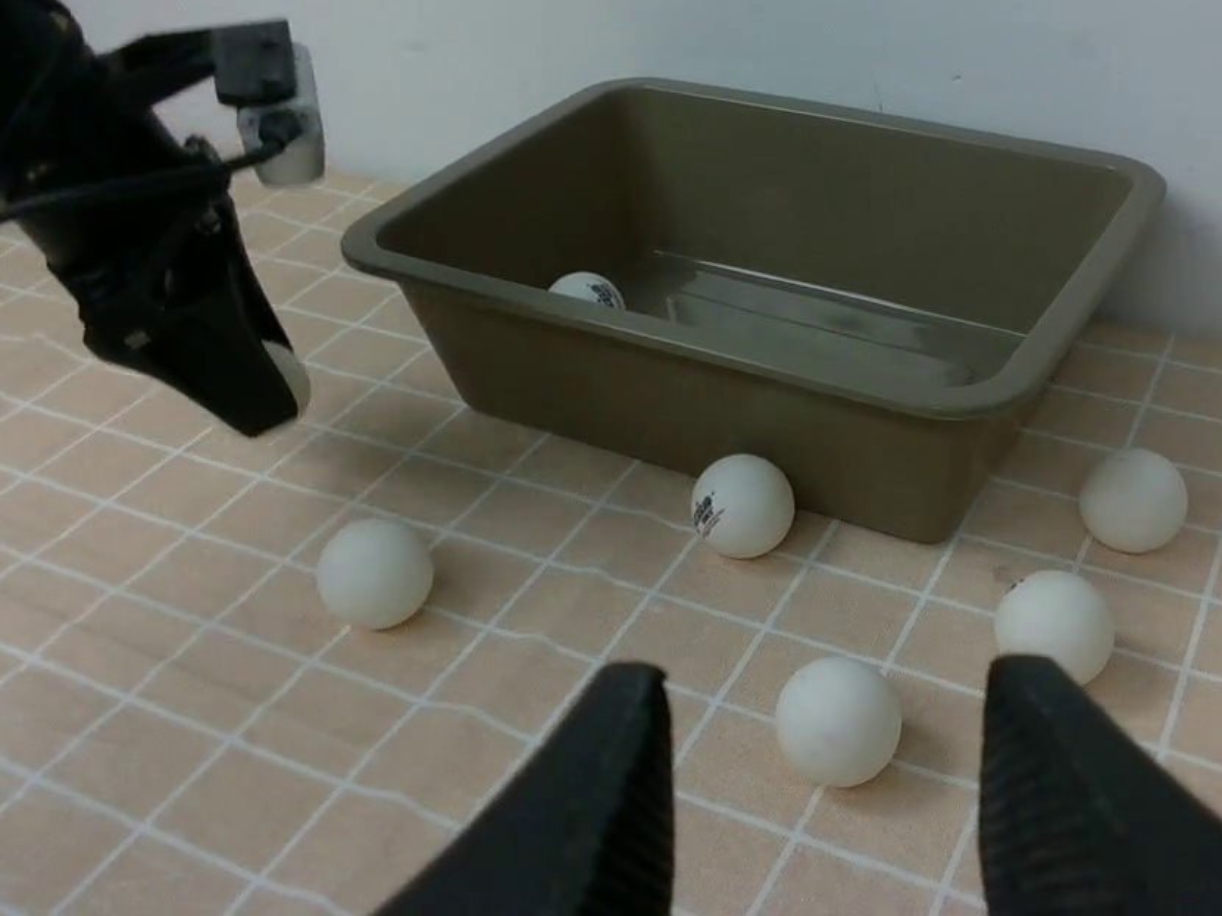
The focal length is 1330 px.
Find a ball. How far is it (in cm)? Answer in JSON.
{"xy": [841, 712], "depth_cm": 41.4}
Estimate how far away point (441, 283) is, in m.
0.533
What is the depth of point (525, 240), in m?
0.657
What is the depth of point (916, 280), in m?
0.669
